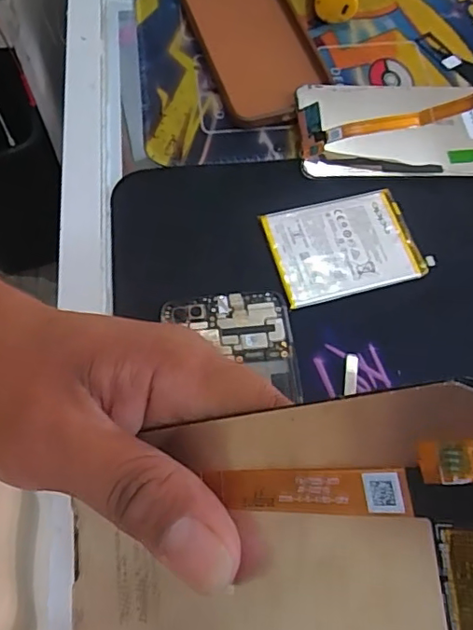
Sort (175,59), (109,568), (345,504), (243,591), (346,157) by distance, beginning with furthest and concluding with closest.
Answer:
(175,59), (346,157), (109,568), (243,591), (345,504)

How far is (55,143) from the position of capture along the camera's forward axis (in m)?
1.09

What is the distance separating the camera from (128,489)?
0.15 metres

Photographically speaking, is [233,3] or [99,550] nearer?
[99,550]

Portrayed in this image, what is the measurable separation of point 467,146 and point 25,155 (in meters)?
0.96

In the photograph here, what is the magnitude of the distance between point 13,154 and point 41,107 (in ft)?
0.38

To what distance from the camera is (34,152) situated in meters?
1.09

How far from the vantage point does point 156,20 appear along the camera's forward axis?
39.8 cm

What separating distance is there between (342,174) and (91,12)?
231 mm

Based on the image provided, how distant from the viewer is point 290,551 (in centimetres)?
13.5

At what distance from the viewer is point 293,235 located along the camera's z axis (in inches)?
13.05

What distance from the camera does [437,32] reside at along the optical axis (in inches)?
15.82

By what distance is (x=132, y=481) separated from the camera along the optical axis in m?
0.15

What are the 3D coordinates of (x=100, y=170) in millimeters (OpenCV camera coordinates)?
(-89, -95, 348)

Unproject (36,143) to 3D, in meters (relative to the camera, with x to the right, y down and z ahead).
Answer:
(-0.403, -0.349, 1.075)

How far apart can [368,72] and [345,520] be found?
1.157 feet

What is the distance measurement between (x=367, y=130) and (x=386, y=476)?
0.27 metres

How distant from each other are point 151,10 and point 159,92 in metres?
0.08

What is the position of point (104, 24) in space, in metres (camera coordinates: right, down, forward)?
(-0.099, -0.218, 0.396)

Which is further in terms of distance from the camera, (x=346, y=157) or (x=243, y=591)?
(x=346, y=157)

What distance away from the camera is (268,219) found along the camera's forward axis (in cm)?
33.2

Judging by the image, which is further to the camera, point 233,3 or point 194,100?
point 233,3

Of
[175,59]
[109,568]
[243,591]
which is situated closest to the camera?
[243,591]
